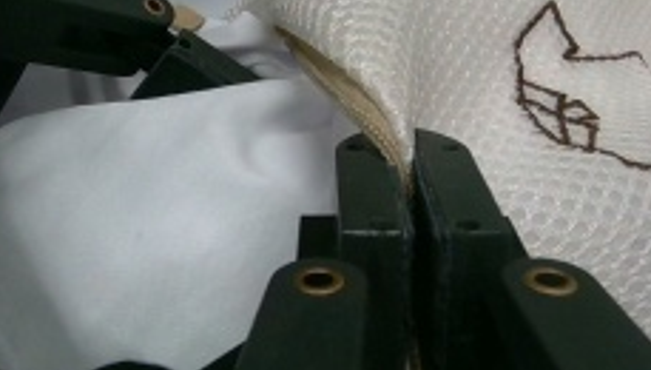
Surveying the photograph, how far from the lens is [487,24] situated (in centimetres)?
16.7

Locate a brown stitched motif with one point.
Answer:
(595,101)

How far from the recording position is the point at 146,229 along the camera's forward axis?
4.51 inches

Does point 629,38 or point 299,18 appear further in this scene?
point 629,38

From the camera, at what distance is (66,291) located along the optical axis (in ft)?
0.359

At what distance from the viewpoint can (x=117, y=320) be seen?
0.106 m

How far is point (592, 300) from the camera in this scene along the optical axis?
2.62 inches

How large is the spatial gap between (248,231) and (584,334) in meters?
0.065

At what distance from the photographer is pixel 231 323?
10.5cm

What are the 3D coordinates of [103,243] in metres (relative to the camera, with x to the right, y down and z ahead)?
(-0.040, 0.010, 0.114)

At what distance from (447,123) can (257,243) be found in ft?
0.225

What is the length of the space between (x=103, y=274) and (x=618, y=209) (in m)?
0.121

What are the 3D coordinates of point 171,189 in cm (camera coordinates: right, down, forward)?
(-2.9, 0.1, 11.8)

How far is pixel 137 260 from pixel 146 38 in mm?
56

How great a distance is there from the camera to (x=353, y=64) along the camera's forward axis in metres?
0.114

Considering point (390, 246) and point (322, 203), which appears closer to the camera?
point (390, 246)

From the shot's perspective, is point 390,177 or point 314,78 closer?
point 390,177

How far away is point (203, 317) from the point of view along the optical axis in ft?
0.347
